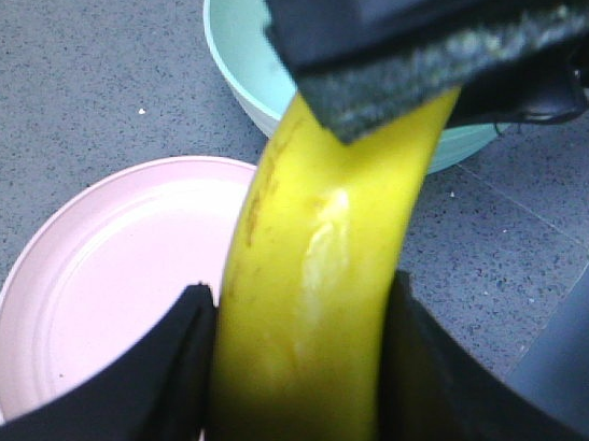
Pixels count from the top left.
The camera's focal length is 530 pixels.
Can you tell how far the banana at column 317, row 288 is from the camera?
Its depth is about 10.4 cm.
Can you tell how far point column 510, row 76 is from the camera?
Its depth is about 15.2 cm.
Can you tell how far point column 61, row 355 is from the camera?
Its depth is about 30.6 cm.
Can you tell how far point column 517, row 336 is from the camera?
Its depth is about 29.6 cm.
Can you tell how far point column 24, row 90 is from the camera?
Its depth is about 40.5 cm.
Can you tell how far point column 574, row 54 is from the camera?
Its depth is about 15.0 cm.
